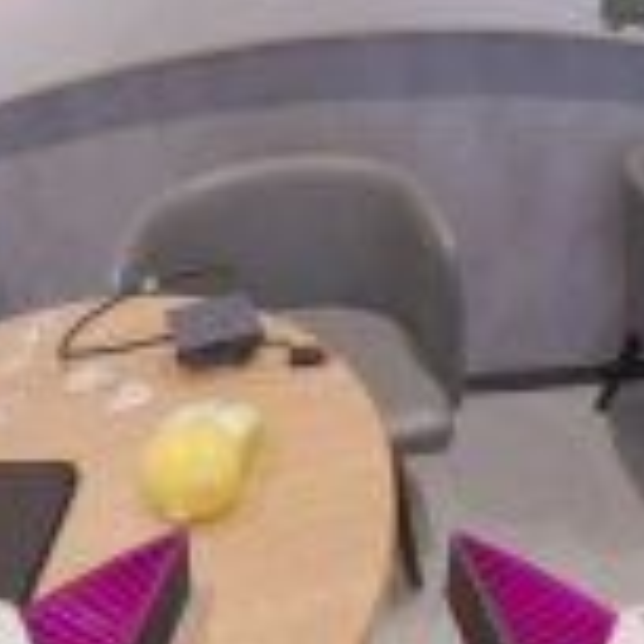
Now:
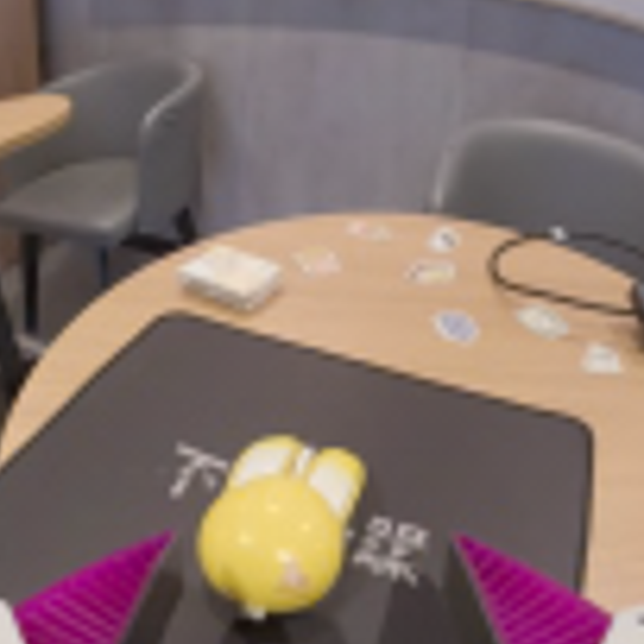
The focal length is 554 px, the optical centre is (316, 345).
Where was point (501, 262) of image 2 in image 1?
[80, 332]
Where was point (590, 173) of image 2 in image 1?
[289, 200]
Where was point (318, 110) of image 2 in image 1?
[52, 226]
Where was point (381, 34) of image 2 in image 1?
[83, 137]
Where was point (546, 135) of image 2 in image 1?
[235, 181]
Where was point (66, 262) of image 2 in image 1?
out of view
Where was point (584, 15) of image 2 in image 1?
[255, 49]
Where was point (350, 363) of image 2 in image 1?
out of view
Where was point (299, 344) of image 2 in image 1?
out of view
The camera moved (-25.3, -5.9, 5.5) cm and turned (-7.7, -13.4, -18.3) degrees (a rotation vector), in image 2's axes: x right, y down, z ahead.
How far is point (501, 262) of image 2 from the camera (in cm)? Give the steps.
In image 1: (80, 332)
Lens distortion: too large to triangulate
Estimated depth ≈ 48.7 cm
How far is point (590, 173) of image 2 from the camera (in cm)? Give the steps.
In image 1: (289, 200)
Lens distortion: too large to triangulate
Estimated depth ≈ 103.7 cm
